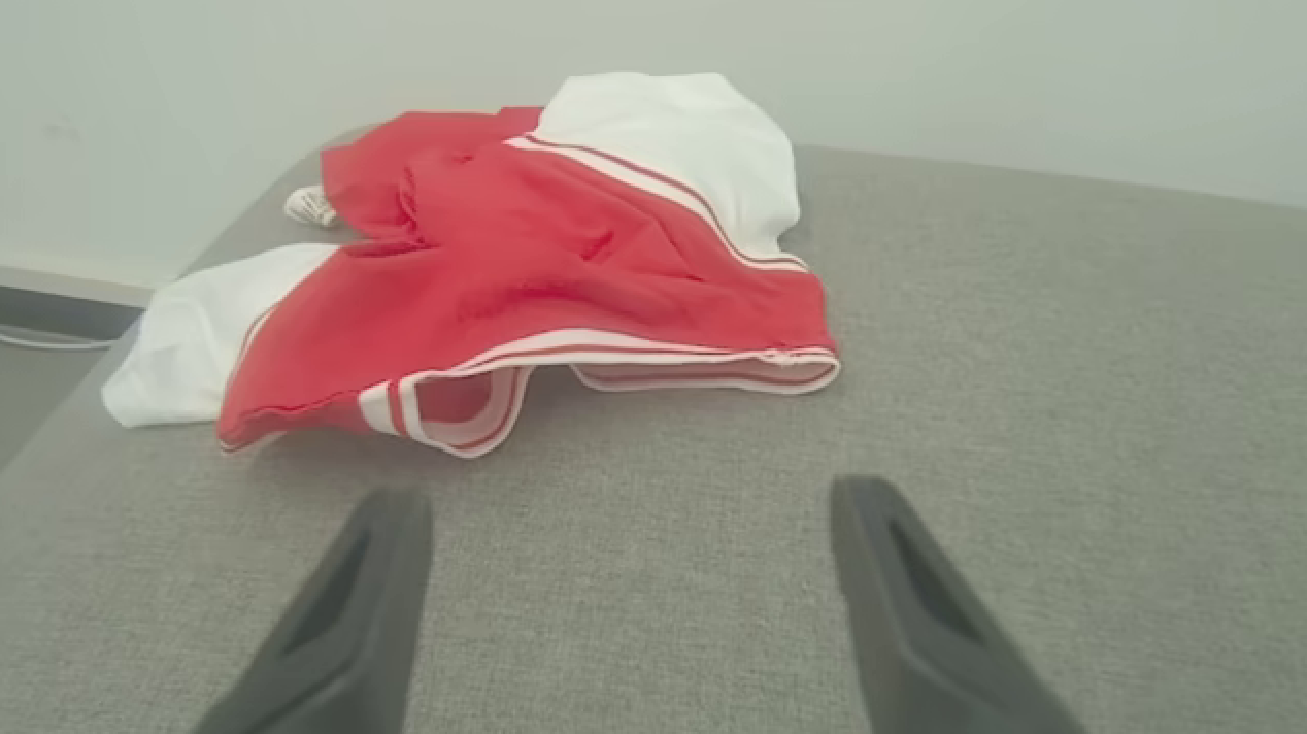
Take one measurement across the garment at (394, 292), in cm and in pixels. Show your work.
True span ≈ 26.6 cm
Edges: (129, 345), (801, 213)
Span in the image = sqrt((801 - 129)^2 + (345 - 213)^2) = 685 px
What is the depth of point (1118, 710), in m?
0.27
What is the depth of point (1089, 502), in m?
0.33
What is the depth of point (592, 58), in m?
0.75
